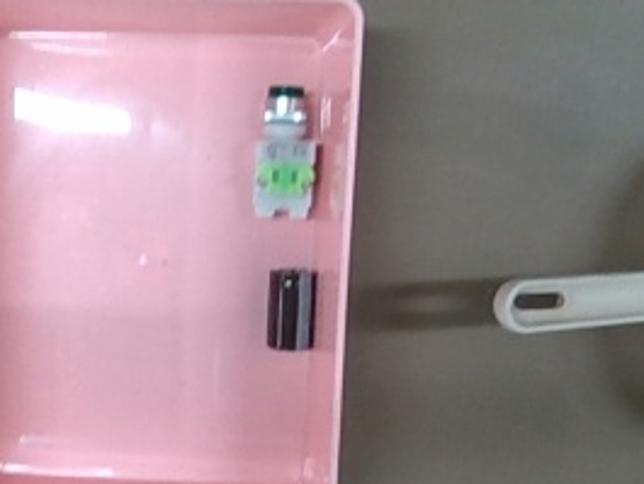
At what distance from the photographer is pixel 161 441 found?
2.068 feet

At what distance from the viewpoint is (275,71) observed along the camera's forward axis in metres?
0.623

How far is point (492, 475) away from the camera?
26.01 inches

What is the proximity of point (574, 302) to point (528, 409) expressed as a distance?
109 millimetres

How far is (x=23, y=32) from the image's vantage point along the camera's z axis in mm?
598

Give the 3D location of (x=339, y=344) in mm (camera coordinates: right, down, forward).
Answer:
(9, 60, 562)

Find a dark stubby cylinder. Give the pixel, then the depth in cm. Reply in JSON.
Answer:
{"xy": [290, 307], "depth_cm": 62.1}

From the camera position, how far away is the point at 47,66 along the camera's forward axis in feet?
1.985

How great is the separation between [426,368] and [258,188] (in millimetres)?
166

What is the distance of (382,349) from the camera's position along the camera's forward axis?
25.41 inches

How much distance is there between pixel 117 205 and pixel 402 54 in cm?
21.0

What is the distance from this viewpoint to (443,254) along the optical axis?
64.7cm

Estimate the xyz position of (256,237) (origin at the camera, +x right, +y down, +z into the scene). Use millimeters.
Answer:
(-45, -3, 629)

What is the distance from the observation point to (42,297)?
0.615 meters

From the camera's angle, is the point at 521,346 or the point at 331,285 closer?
the point at 331,285

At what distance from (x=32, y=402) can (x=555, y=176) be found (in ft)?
1.248

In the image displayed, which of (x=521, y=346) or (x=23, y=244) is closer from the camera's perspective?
(x=23, y=244)
